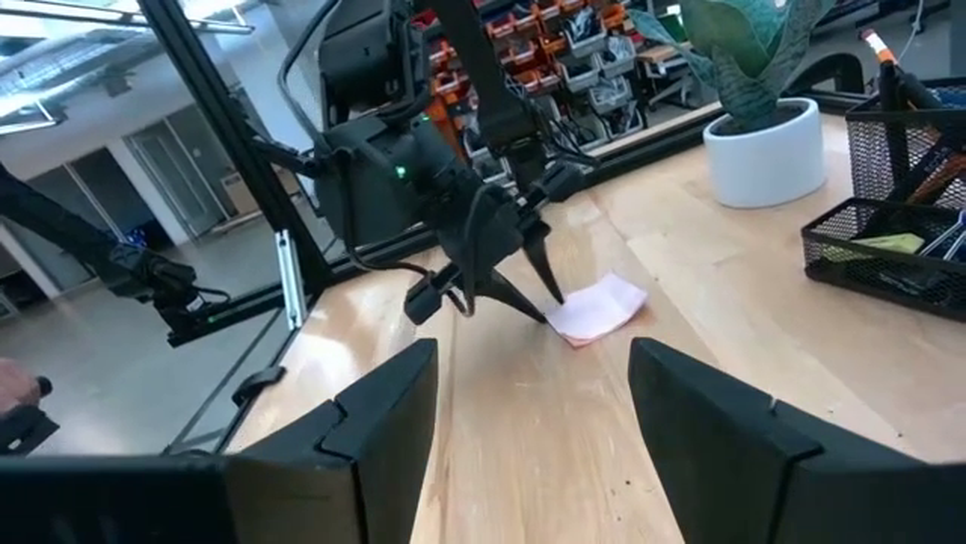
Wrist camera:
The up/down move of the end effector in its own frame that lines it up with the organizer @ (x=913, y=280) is 0.048m down.
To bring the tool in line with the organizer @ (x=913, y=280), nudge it right.
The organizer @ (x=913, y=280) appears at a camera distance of 0.286m.
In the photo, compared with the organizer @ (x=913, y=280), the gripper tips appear lower.
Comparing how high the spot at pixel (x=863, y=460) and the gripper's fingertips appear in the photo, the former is lower.
